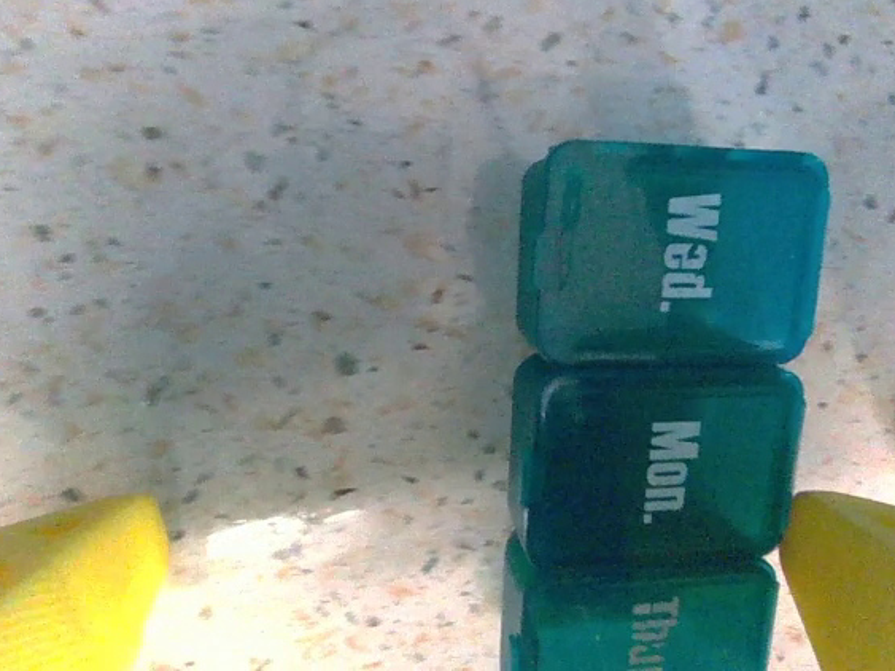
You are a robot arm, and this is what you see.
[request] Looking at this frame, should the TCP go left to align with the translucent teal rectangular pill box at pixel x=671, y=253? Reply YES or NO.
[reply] NO
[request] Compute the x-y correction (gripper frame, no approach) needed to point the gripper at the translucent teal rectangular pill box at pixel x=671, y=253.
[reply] right by 2.6 centimeters, up by 4.1 centimeters
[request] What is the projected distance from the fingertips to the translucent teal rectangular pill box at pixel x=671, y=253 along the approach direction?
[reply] 0.7 centimeters
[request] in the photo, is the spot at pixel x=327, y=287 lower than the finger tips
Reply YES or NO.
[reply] NO
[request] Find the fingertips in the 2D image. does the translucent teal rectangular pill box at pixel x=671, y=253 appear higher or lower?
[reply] higher
